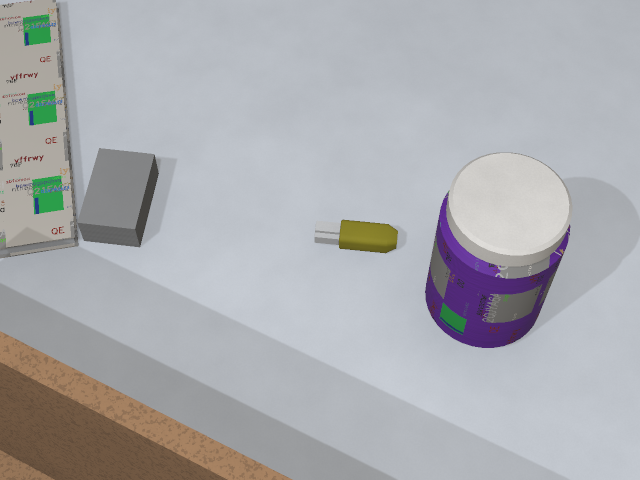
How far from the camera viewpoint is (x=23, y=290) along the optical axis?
0.614m

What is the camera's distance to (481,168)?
20.88 inches

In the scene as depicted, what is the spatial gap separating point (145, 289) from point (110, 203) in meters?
0.056

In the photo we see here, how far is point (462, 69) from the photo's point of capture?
0.703m

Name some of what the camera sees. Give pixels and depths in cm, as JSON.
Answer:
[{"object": "block", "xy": [118, 197], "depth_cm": 62.3}]

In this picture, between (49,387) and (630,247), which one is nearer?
(49,387)

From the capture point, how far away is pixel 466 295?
1.795 ft

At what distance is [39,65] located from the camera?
689mm

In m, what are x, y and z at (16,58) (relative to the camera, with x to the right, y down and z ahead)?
(-0.202, -0.121, 0.692)

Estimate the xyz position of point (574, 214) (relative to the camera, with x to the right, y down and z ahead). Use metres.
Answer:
(0.157, -0.016, 0.644)

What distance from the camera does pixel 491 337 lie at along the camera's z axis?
1.897 ft

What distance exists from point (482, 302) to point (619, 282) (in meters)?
0.118

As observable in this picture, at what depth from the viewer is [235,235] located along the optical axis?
635 mm

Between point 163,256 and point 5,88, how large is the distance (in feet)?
0.537

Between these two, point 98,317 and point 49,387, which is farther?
point 98,317

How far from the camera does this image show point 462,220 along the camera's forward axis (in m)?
0.514

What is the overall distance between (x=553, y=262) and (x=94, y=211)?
270 millimetres

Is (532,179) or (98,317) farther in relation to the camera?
(98,317)
